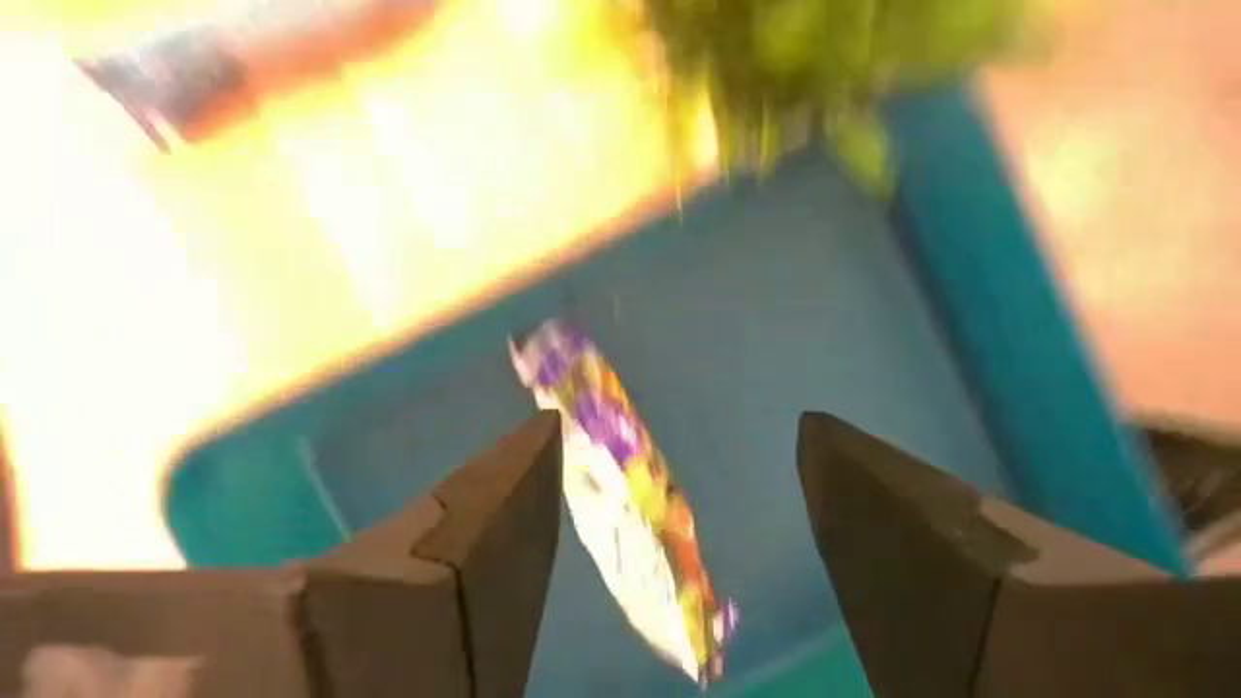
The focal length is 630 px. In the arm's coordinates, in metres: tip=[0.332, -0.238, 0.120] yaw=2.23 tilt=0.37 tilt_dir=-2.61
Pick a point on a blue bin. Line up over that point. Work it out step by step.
Blue bin: at (790, 301)
Where the gripper would land: (634, 403)
Error right in the picture: about 0.058 m
Error up in the picture: about 0.036 m
Picture right, in the arm's axes = (cos(yaw), sin(yaw)) = (cos(2.23), sin(2.23)) = (-0.612, 0.790)
Picture up, in the arm's axes = (-sin(yaw), cos(yaw)) = (-0.790, -0.612)
Move = error right * picture right + error up * picture up = 0.058 * (-0.612, 0.790) + 0.036 * (-0.790, -0.612) = (-0.064, 0.024) m
Goal = tip + move = (0.332, -0.238) + (-0.064, 0.024) = (0.268, -0.214) m
Length of the move = sqrt((-0.064)^2 + 0.024^2) = 0.068 m
Lined up before moving (within 0.02 m)? 0.068 >= 0.02, so no
